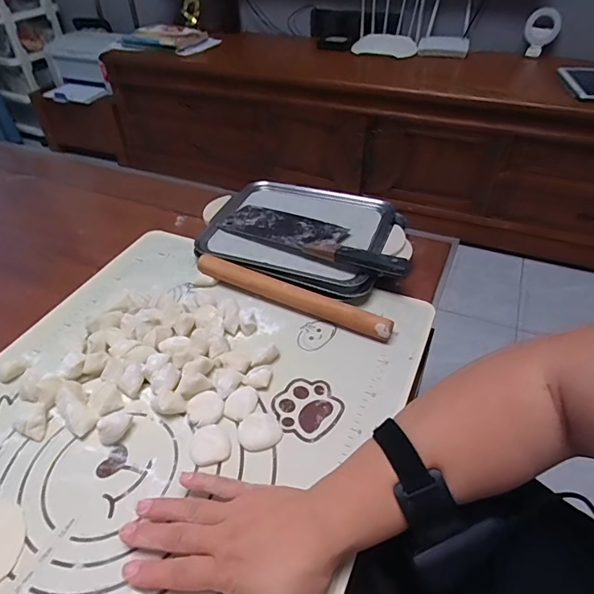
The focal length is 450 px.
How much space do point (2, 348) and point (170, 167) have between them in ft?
4.993

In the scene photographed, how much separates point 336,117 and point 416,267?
99.9cm

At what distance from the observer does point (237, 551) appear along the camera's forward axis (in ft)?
1.081

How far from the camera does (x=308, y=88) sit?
4.704 feet

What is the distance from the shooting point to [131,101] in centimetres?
177.2

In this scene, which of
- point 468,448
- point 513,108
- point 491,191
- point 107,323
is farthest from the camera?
point 491,191

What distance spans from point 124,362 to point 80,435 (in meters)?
0.085

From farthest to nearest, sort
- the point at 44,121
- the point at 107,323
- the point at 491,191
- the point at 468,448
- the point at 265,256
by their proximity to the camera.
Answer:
the point at 44,121
the point at 491,191
the point at 265,256
the point at 107,323
the point at 468,448

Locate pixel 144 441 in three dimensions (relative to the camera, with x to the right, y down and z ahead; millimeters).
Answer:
(-149, 141, 440)

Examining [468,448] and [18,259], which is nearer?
[468,448]

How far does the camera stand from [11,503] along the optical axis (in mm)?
399

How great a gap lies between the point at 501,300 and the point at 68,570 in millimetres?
1288

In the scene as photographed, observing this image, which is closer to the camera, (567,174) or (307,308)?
(307,308)

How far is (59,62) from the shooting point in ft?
6.613

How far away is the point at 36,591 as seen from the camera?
13.64 inches

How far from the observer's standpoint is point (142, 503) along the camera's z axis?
367mm

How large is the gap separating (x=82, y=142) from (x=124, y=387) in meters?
2.047

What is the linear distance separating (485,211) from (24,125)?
7.718 ft

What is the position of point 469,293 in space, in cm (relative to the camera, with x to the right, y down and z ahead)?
(52.8, -1.1, 137.8)

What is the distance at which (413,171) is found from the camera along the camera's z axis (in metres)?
1.499

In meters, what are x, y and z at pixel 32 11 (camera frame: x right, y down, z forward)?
(-1.243, -1.341, 2.117)

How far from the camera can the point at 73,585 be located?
34.8 cm

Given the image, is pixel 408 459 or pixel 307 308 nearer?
pixel 408 459
